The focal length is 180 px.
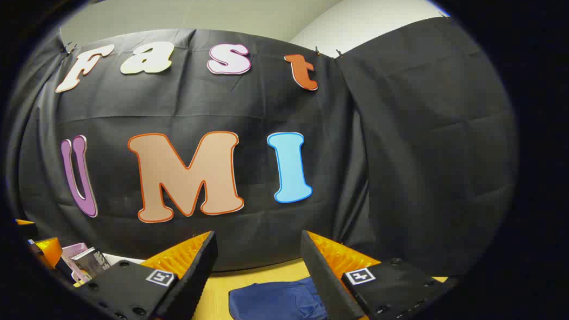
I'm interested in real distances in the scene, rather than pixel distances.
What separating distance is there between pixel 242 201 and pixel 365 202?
626mm

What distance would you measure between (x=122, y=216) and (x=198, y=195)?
290 mm

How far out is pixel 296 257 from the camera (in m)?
0.645

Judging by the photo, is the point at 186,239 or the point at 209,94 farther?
the point at 209,94

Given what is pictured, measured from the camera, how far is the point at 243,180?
563 millimetres

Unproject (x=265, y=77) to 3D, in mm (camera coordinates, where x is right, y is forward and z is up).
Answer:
(-74, 698, 423)

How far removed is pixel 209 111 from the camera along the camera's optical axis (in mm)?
546

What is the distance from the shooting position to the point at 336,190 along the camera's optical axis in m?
0.755

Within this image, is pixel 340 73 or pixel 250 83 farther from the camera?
pixel 340 73

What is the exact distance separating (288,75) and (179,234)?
0.906m

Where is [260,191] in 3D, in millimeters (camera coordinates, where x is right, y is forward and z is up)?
(-81, 589, -123)

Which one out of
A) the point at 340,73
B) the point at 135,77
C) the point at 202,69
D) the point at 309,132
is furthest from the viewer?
the point at 340,73

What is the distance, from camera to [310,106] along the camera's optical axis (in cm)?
80.7

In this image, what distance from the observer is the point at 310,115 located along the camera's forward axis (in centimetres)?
78.9

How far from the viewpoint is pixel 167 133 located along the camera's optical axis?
0.451 metres

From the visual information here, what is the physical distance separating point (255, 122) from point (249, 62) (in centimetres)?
36.7

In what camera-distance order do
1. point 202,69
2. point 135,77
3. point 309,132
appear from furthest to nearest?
1. point 309,132
2. point 202,69
3. point 135,77

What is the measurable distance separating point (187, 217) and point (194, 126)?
1.114ft

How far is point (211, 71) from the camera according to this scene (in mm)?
581

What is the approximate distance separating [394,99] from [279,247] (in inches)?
38.91

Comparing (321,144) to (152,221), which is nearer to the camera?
(152,221)

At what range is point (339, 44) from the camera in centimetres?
120.8

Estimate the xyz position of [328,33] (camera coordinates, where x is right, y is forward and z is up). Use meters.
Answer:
(0.529, 1.317, 1.488)
